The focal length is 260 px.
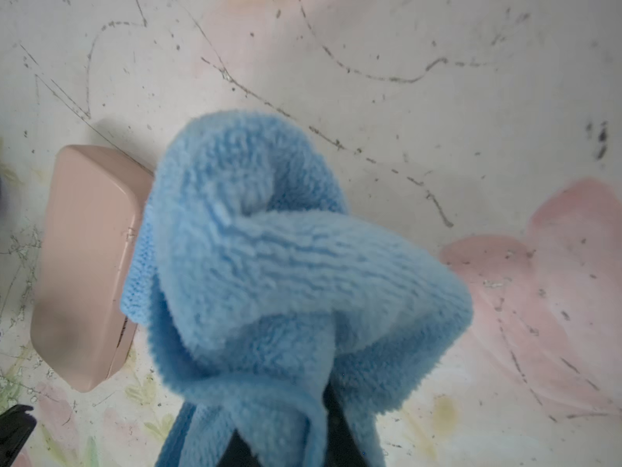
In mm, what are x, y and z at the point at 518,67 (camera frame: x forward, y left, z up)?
(113, -82, 62)

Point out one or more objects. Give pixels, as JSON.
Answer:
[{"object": "cloth", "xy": [280, 263]}]

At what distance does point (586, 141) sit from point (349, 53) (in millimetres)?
101

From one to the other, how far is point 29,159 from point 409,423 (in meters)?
0.322

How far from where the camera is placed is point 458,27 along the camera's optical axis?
0.374 ft

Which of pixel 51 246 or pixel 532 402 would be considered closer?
pixel 532 402

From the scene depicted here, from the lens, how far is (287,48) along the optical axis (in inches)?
5.11

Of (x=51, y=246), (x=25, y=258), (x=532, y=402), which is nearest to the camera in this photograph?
(x=532, y=402)

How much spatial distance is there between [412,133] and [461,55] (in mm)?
33

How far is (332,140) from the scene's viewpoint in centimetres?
13.4

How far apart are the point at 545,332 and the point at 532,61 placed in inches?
4.26

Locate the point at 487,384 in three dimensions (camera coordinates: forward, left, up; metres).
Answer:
(0.141, -0.087, -0.070)

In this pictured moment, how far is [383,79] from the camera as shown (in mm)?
124

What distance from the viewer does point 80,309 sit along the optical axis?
0.534ft

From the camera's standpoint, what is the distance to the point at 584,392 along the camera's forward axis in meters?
0.131

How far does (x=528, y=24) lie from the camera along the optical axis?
0.359 ft

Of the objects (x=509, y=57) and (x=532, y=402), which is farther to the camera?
(x=532, y=402)

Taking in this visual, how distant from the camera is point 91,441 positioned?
0.240 meters
